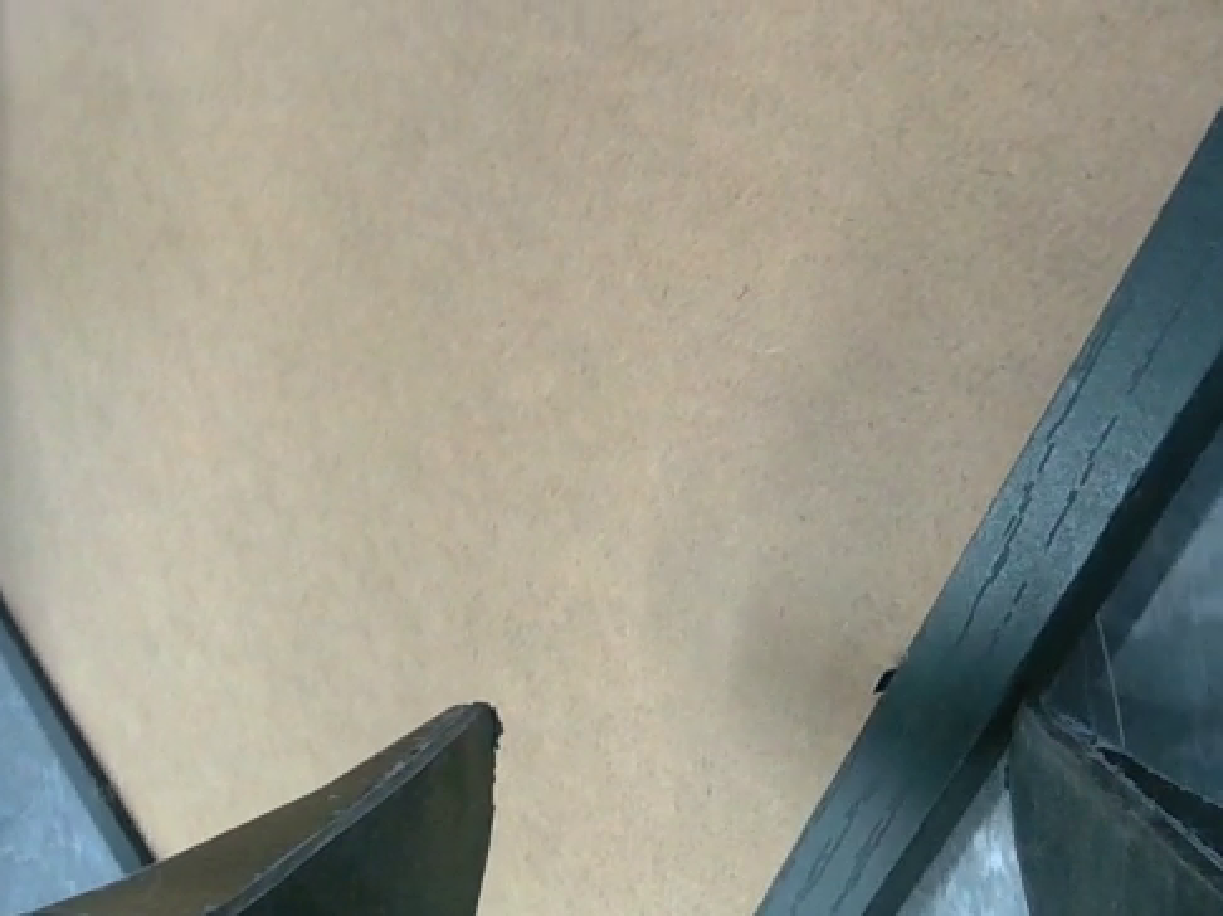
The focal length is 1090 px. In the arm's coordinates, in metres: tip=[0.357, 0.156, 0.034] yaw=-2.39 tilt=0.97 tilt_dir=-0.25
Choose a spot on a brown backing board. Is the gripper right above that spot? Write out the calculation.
Brown backing board: at (502, 353)
Spot straight below the gripper: (849, 696)
Error right in the image ≈ -0.078 m
Error up in the image ≈ 0.057 m
Image right, in the arm's axes = (cos(yaw), sin(yaw)) = (cos(-2.39), sin(-2.39)) = (-0.731, -0.683)
Image up, in the arm's axes = (-sin(yaw), cos(yaw)) = (0.683, -0.731)
Move = error right × image right + error up × image up = -0.078 × (-0.731, -0.683) + 0.057 × (0.683, -0.731) = (0.096, 0.012) m
Target = tip + move = (0.357, 0.156) + (0.096, 0.012) = (0.453, 0.168) m
Length of the move = √(0.096² + 0.012²) = 0.097 m
Lined up (within 0.02 m)? 0.097 ≥ 0.02, so no
